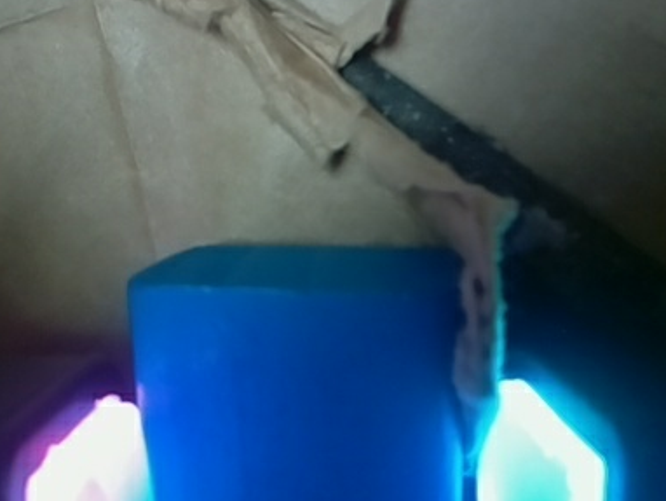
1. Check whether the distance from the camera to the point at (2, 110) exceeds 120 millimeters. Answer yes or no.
no
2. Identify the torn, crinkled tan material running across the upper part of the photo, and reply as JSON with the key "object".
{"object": "torn brown paper"}
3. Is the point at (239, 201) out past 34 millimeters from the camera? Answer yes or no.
yes
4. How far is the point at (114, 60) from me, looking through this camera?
70 millimeters
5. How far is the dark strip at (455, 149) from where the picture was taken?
66 millimeters
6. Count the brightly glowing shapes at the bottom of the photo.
two glowing shapes
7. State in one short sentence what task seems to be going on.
A gripper seems to be holding or reaching for a blue block near torn brown paper.
